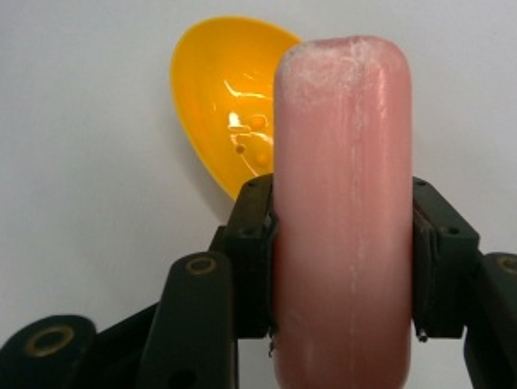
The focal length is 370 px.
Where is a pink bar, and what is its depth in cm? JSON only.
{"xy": [341, 189], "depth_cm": 7.4}
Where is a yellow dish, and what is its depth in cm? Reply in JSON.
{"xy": [231, 48], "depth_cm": 18.8}
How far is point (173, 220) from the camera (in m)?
0.209
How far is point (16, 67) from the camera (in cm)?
23.5
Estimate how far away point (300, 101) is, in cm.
7.4
